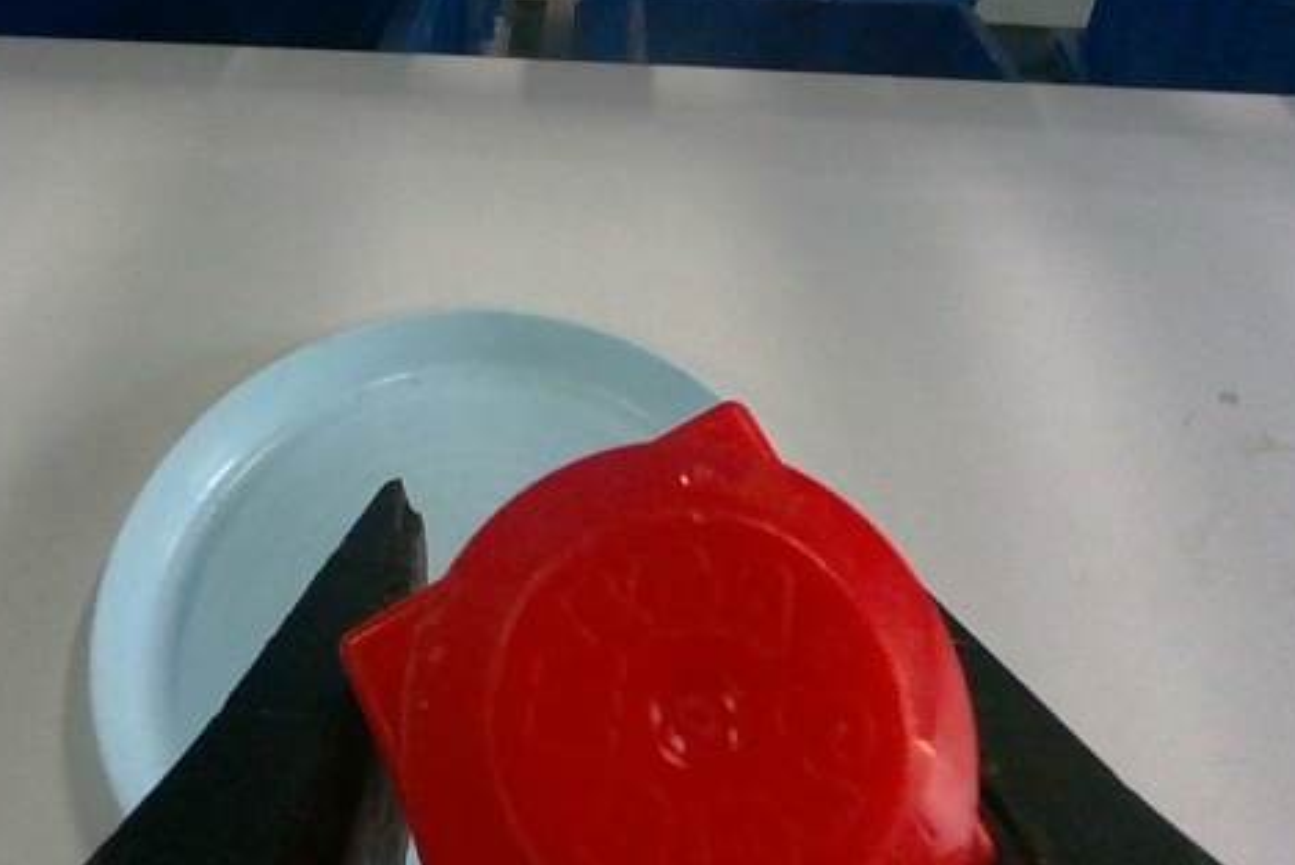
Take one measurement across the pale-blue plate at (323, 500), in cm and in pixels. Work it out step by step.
True span ≈ 16.4 cm
Endpoints: (89, 664), (576, 324)
Apparent span = √((576 − 89)² + (664 − 324)²) = 594 px
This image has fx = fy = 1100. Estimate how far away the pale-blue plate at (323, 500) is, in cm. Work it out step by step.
Depth = focal length × true span / apparent span = 1100 × 16.4 / 594 = 30.4 cm
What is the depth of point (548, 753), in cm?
6.1
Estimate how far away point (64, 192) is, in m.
0.411
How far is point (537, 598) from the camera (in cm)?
6.6
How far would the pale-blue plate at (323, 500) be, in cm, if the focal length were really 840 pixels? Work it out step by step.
Depth = focal length × true span / apparent span = 840 × 16.4 / 594 = 23.2 cm
